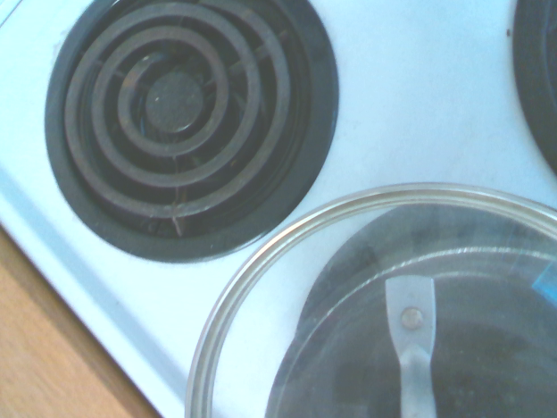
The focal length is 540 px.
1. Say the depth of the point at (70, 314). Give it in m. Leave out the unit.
0.321
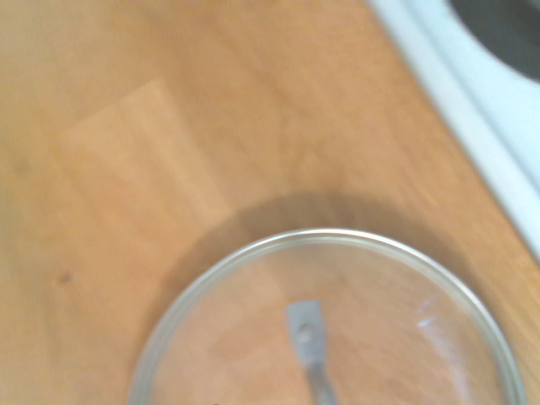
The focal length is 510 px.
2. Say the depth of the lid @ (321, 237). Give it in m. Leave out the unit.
0.220
